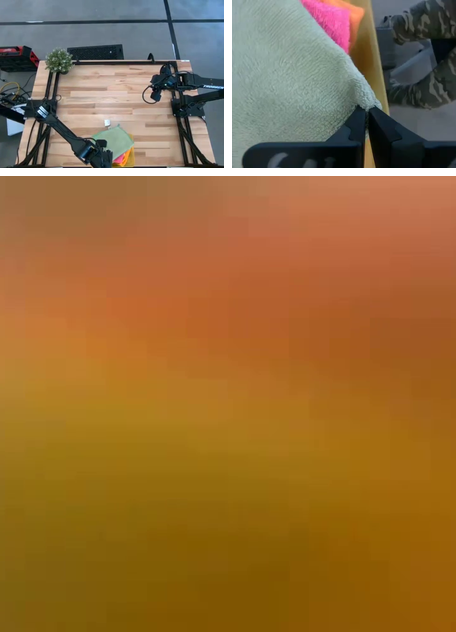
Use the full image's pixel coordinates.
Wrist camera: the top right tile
Relative to the camera, the green towel at 360,99 sits at a depth of 102 millimeters.
The yellow tray at 371,60 sits 157 millimeters from the camera.
The hot pink towel at 331,21 appears at a camera distance of 142 millimeters.
The distance between the lens and the spot at 262,68 is 126 millimeters.
Relative to the spot at 340,23, the spot at 406,54 is further back by 894 millimeters.
